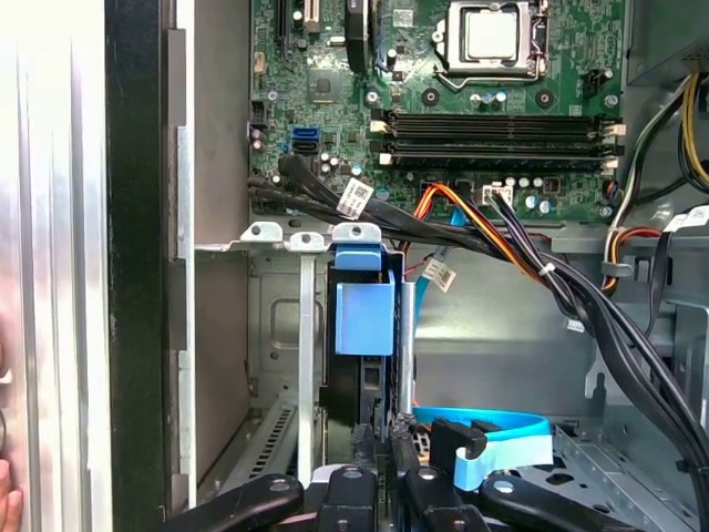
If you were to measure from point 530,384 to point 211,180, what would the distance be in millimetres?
256

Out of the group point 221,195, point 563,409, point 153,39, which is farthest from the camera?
point 563,409

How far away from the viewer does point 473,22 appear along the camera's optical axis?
28.2 centimetres

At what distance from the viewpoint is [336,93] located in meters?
0.290

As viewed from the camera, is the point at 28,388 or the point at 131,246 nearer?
the point at 131,246

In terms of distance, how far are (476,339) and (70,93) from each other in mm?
346

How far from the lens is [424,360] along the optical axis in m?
0.318

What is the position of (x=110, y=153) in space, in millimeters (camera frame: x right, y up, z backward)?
(-79, 38, -140)

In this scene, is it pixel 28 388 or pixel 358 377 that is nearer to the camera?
pixel 358 377

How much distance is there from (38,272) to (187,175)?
257mm

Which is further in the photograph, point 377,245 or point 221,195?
point 221,195

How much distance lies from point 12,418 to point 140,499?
0.268 meters

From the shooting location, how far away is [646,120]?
294 millimetres

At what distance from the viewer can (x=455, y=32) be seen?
11.13 inches

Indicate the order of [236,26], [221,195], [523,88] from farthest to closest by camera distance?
[523,88]
[236,26]
[221,195]

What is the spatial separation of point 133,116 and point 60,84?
244 mm

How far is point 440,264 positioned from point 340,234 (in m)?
0.121

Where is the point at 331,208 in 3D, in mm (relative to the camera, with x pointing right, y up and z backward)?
(-12, 34, -237)

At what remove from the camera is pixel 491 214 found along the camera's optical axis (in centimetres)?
29.1

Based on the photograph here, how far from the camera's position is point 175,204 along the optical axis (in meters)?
0.146

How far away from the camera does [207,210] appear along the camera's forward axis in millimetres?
213

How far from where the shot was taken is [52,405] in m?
0.331

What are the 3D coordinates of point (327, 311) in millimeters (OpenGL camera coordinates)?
(-10, -15, -161)
